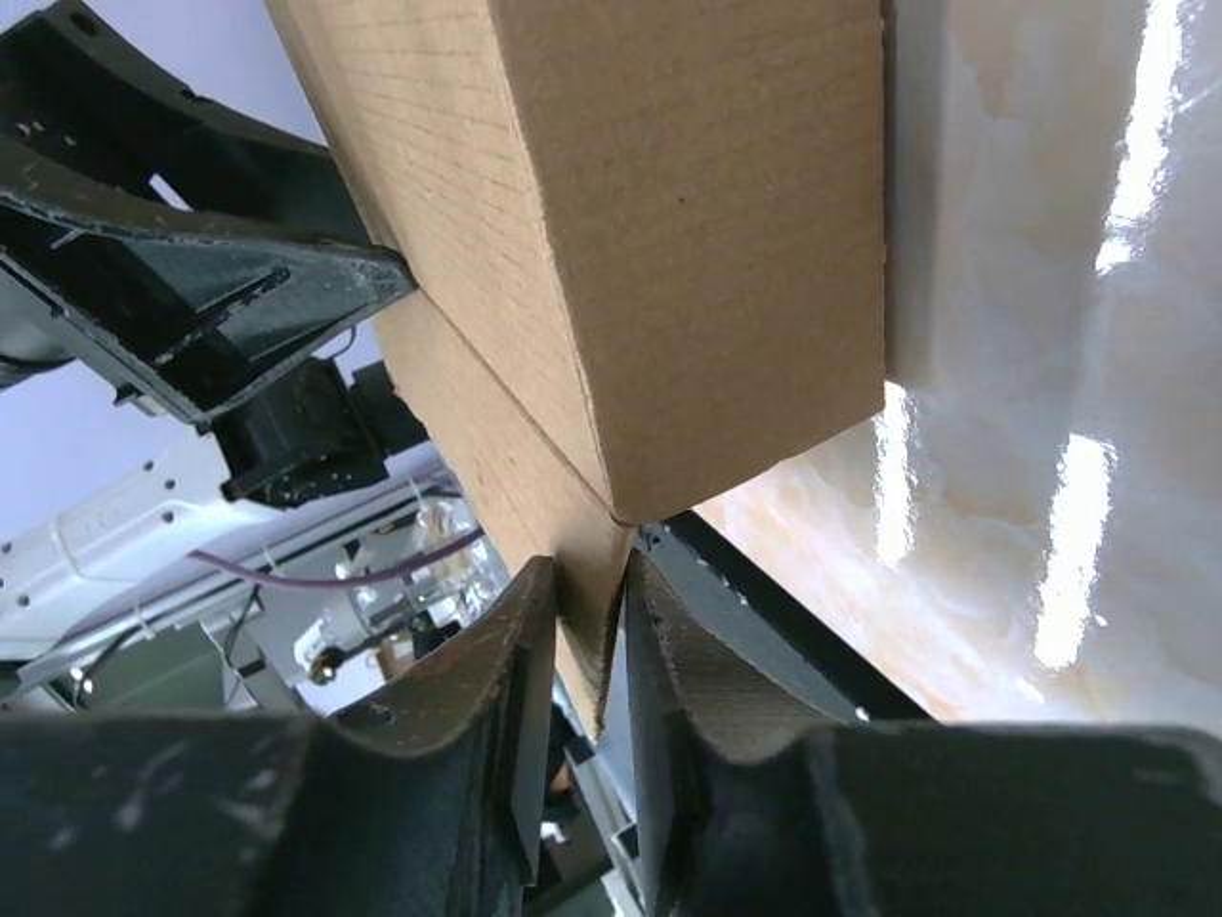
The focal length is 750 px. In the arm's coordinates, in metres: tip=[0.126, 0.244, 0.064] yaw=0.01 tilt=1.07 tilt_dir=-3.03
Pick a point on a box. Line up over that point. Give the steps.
Box: at (625, 191)
Where the gripper would land: (817, 456)
Gap right in the picture ≈ -0.009 m
Gap up in the picture ≈ 0.076 m
Picture right, in the arm's axes = (cos(yaw), sin(yaw)) = (cos(0.01), sin(0.01)) = (1.000, 0.010)
Picture up, in the arm's axes = (-sin(yaw), cos(yaw)) = (-0.010, 1.000)
Move = gap right × picture right + gap up × picture up = -0.009 × (1.000, 0.010) + 0.076 × (-0.010, 1.000) = (-0.010, 0.076) m
Goal = tip + move = (0.126, 0.244) + (-0.010, 0.076) = (0.116, 0.320) m
Length of the move = √((-0.010)² + 0.076²) = 0.077 m
Lined up before the move (within 0.02 m)? 0.077 ≥ 0.02, so no
